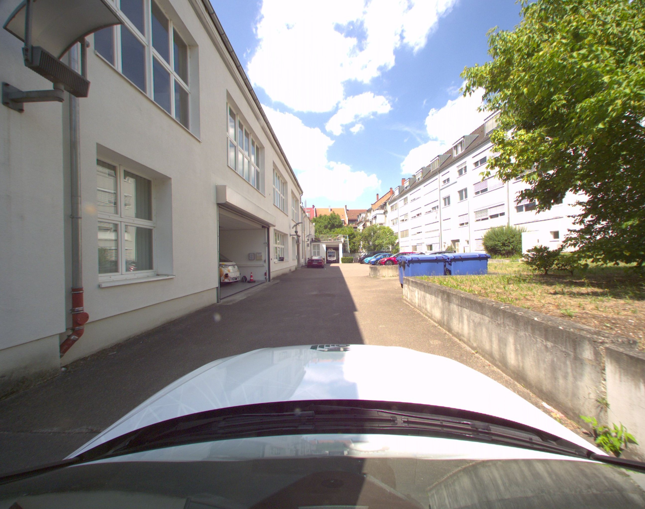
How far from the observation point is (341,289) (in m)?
10.1

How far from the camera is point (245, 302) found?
771 centimetres

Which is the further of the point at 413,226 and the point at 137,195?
the point at 413,226

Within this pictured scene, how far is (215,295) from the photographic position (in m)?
7.73

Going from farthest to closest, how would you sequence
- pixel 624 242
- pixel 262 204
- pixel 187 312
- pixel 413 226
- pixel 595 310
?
1. pixel 413 226
2. pixel 262 204
3. pixel 187 312
4. pixel 624 242
5. pixel 595 310

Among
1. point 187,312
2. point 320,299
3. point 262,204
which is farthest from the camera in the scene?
point 262,204

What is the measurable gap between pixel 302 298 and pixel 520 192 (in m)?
6.77

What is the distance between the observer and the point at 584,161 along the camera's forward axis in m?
3.76

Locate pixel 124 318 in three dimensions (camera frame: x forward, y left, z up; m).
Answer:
(4.36, 3.66, -1.18)

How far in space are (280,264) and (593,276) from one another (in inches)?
584

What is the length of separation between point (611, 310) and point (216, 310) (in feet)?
24.7

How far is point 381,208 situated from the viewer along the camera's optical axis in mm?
59947

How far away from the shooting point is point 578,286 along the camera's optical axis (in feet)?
14.0

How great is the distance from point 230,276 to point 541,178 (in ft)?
38.6

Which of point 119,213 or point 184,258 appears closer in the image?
point 119,213

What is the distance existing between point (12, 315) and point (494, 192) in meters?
30.2

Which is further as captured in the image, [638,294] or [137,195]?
[137,195]

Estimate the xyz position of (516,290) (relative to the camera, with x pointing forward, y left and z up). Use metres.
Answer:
(4.03, -3.16, -0.61)

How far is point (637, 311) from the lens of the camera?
101 inches

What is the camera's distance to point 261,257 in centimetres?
1398

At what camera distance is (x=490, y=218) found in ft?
98.2

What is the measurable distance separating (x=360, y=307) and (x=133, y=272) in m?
5.24

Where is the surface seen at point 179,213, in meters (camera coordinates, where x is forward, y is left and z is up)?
(5.94, 3.64, 0.95)
